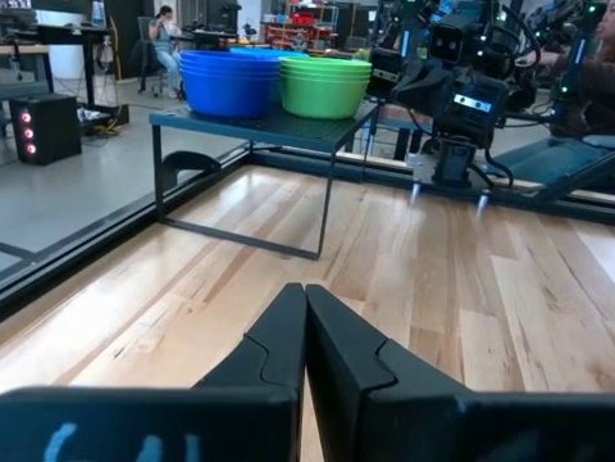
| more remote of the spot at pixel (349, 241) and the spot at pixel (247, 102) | The spot at pixel (349, 241). |
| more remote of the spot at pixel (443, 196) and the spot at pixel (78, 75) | The spot at pixel (78, 75). |
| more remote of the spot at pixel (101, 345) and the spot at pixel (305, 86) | The spot at pixel (305, 86). |
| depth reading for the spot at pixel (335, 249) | 50.5 cm. |
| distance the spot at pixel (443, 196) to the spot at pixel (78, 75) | 391.6 cm. |
